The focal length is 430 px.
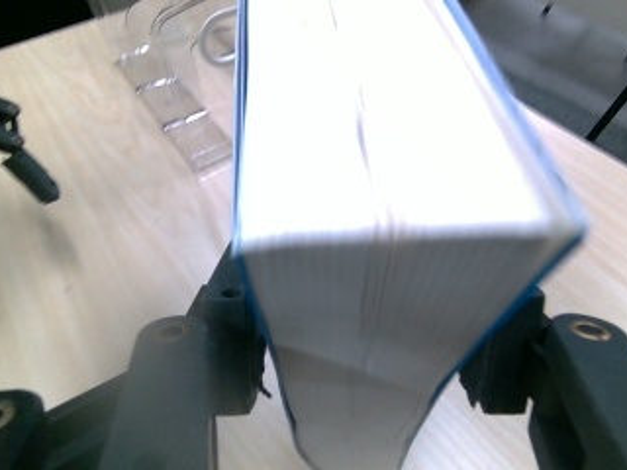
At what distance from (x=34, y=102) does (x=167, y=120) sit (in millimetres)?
163

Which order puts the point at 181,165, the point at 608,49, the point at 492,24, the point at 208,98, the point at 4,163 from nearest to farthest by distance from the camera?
the point at 4,163 → the point at 181,165 → the point at 208,98 → the point at 608,49 → the point at 492,24

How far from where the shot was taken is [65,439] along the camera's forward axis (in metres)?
0.061

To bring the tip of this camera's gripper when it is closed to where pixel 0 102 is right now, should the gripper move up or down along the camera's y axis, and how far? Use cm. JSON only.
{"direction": "up", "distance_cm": 9.7}

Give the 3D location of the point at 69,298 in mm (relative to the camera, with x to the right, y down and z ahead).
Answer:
(-183, 48, 319)

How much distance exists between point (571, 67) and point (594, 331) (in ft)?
6.173

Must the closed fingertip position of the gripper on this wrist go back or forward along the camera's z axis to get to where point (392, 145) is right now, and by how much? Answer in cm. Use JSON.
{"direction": "back", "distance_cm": 5.1}

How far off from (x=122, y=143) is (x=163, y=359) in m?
0.408

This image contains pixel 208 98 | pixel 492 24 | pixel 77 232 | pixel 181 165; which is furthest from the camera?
pixel 492 24

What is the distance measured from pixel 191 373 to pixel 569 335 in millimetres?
60

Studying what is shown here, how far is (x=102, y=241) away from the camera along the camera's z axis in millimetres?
350

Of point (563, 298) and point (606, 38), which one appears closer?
point (563, 298)

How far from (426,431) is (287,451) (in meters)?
0.084

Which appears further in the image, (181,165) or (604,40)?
(604,40)

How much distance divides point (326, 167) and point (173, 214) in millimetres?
328

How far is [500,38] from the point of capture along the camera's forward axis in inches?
67.71

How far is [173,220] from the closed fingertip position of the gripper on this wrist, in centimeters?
28.0

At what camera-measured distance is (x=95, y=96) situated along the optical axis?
47.0 centimetres

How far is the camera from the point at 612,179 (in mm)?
374

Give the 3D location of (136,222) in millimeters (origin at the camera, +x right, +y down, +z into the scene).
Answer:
(-150, -11, 361)

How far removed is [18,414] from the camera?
0.188ft

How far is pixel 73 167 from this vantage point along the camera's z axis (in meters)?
0.404

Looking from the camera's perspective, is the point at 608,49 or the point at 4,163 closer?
the point at 4,163

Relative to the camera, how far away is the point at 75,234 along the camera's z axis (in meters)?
0.356

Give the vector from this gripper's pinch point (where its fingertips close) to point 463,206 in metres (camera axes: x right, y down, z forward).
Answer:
(0.011, -0.010, -0.057)

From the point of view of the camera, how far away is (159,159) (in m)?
0.406

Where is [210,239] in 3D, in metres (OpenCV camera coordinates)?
(-0.084, 0.004, 0.348)
